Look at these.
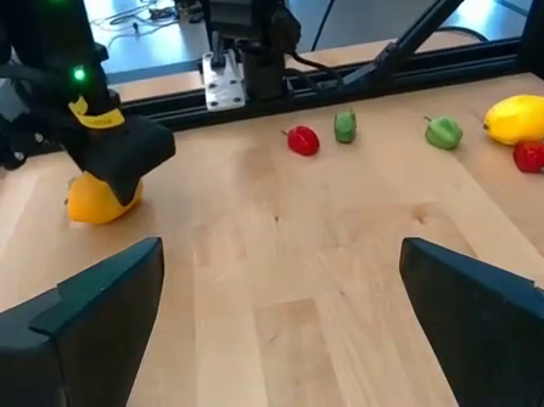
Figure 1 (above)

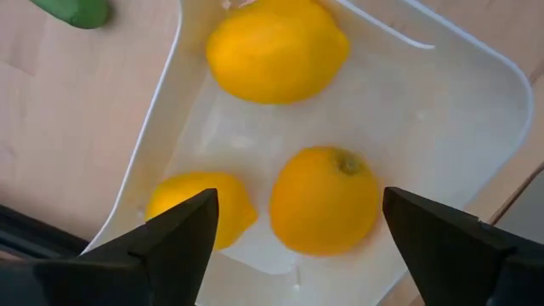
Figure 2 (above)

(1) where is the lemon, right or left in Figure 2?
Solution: Left.
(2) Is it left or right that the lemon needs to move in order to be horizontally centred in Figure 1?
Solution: Left.
